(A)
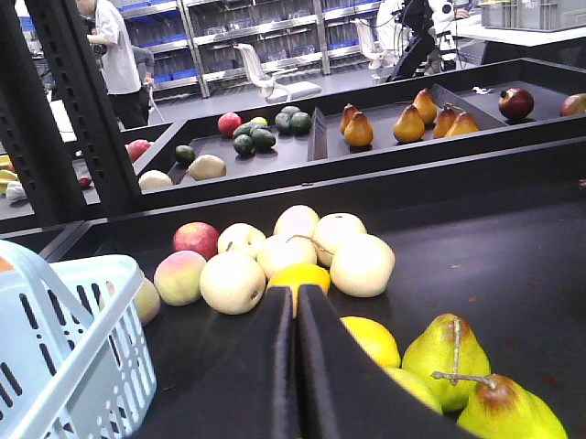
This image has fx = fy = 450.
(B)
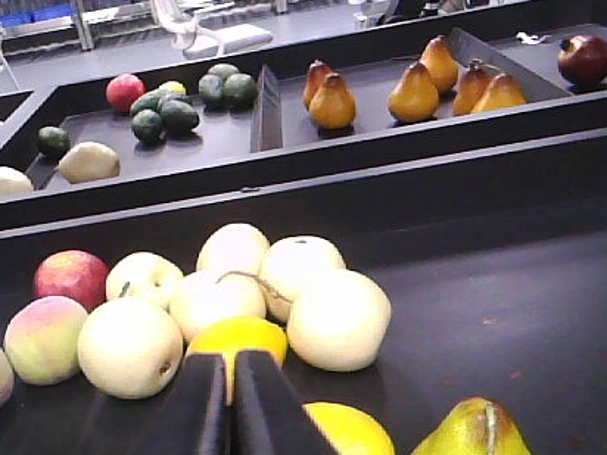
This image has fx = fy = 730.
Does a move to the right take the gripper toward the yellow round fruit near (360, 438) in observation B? Yes.
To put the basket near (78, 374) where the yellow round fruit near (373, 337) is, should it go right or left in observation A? right
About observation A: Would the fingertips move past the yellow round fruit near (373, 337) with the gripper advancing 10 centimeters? No.
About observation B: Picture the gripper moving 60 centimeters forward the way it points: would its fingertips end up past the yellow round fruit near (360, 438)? Yes.
